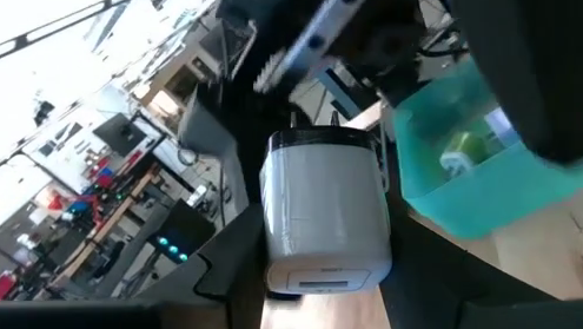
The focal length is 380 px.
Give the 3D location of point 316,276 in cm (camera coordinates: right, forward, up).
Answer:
(0.6, 8.5, -2.5)

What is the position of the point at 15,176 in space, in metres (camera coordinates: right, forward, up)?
(-2.324, 3.194, -0.099)

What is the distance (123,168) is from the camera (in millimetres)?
3411

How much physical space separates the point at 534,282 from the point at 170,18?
4.25 m

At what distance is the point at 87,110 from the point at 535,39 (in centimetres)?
400.1

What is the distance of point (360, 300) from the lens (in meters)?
0.37

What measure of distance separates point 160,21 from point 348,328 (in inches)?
162.72

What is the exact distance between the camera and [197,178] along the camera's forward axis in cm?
378.3

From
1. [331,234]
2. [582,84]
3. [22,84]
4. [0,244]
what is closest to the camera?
[582,84]

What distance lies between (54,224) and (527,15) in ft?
12.40

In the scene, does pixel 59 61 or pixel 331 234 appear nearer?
pixel 331 234

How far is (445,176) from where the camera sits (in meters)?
0.41

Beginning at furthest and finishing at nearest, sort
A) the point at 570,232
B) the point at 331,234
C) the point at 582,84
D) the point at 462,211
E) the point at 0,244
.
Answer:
the point at 0,244, the point at 462,211, the point at 570,232, the point at 331,234, the point at 582,84

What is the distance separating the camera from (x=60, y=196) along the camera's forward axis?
3285mm

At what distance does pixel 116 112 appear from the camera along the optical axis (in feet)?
11.80

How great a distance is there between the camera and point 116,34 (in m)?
3.69

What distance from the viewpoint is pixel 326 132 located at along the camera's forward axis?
0.307ft

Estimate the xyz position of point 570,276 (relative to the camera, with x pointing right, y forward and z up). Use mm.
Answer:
(180, 244, -72)

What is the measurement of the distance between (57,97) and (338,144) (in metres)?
4.03

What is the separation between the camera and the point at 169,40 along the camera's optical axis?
3919 millimetres

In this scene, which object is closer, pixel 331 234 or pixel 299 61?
pixel 331 234

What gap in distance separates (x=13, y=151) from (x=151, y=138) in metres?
1.12

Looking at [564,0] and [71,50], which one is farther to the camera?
[71,50]
